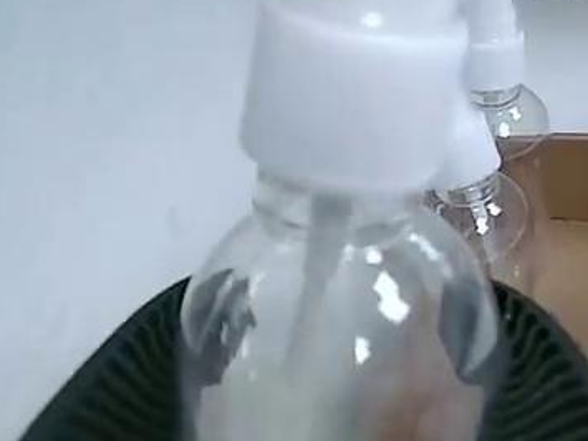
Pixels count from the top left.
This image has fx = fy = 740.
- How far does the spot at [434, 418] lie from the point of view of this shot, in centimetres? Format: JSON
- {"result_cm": 10.5}
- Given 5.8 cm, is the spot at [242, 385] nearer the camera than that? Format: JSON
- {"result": false}
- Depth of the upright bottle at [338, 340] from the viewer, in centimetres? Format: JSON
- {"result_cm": 10.0}
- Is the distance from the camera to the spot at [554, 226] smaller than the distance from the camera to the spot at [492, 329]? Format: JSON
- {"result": false}
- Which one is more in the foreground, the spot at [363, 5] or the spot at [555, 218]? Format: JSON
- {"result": "spot at [363, 5]"}
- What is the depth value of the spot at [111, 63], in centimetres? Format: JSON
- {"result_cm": 43.4}
